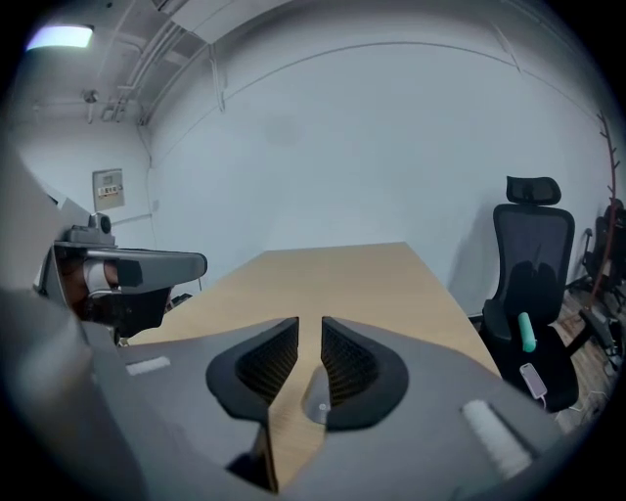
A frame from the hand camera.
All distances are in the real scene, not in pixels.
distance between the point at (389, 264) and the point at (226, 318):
64.5 centimeters
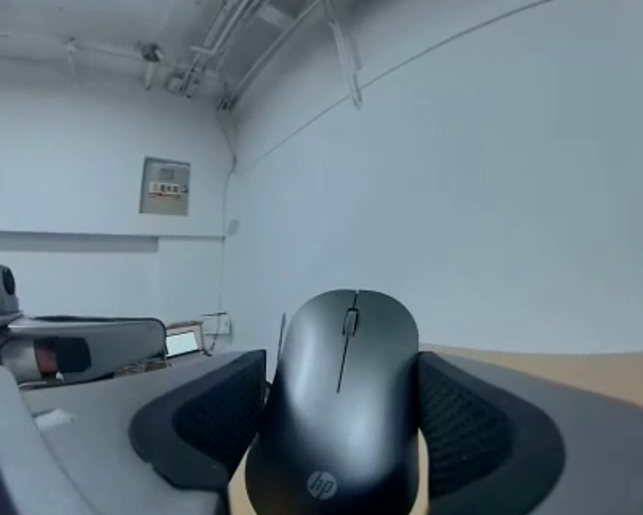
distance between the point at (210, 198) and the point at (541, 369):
258.2 centimeters
